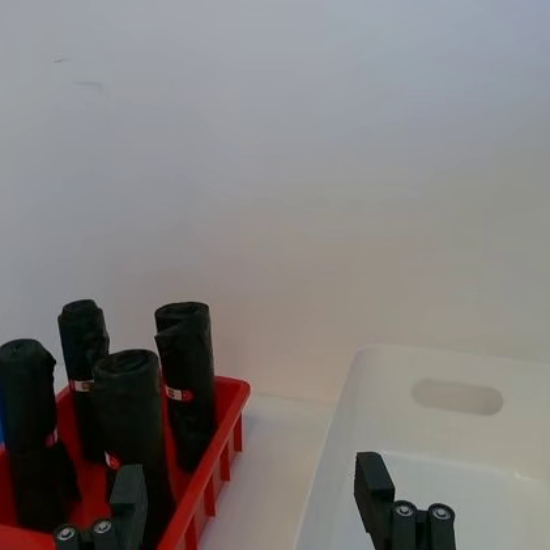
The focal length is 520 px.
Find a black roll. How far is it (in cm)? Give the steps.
Location: (45, 482)
Endpoints: (3, 440), (55, 431)
Apparent size = sqrt((55 - 3)**2 + (440 - 431)**2) = 53 px
Real size ~ 3.7 cm
Depth = focal length * real size / apparent size = 520 * 3.7 / 53 = 36.3 cm
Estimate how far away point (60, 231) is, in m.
0.622
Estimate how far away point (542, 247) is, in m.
0.480
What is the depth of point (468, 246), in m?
0.498
